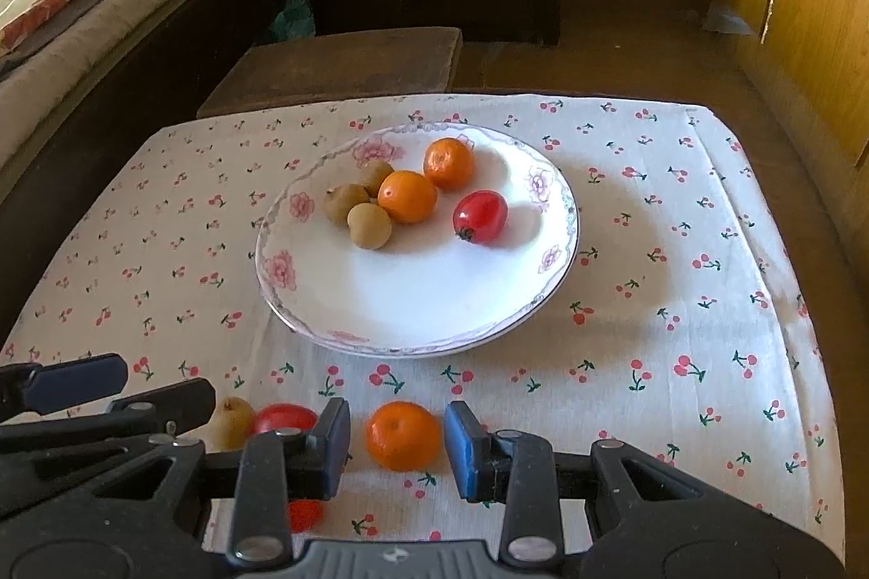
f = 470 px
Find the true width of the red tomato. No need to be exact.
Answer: approx. 3 cm
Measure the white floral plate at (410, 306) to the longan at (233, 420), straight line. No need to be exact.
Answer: approx. 11 cm
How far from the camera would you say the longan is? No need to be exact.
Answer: approx. 22 cm
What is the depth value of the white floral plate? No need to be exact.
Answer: approx. 26 cm
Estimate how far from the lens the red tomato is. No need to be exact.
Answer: approx. 26 cm
